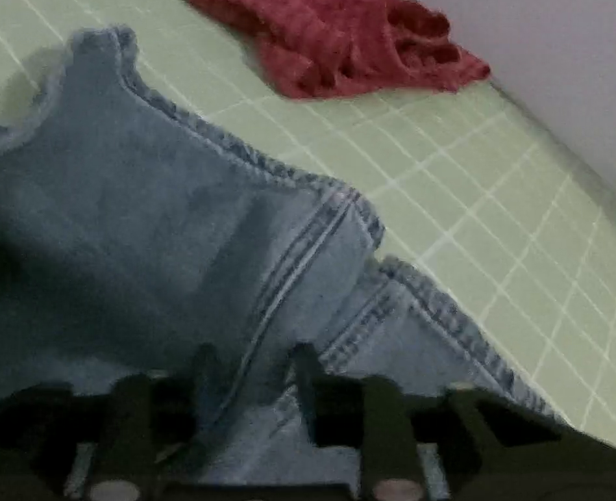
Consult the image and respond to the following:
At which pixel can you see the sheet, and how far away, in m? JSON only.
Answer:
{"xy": [509, 206], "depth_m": 0.350}

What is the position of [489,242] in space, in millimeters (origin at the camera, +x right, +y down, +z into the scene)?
(123, -4, 310)

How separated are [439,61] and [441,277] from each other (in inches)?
9.85

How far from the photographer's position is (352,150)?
31.1 centimetres

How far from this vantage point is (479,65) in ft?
1.490

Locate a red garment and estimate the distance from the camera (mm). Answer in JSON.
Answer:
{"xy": [333, 30], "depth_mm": 307}

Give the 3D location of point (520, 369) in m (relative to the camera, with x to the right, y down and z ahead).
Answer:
(0.122, 0.067, 0.249)

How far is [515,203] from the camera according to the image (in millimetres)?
357

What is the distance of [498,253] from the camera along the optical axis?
0.307 m

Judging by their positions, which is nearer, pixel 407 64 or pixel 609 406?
pixel 609 406

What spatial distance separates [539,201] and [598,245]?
73 mm

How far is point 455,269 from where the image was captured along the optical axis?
27.8 centimetres

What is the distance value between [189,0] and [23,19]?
0.146 meters

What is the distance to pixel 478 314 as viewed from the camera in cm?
26.2

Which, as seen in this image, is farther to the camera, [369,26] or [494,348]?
[369,26]

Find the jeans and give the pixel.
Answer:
[119, 206]

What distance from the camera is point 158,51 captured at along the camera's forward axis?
302 mm

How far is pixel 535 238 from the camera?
0.337m

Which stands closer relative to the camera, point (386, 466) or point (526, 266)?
point (386, 466)

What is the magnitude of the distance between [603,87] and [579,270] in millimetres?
232
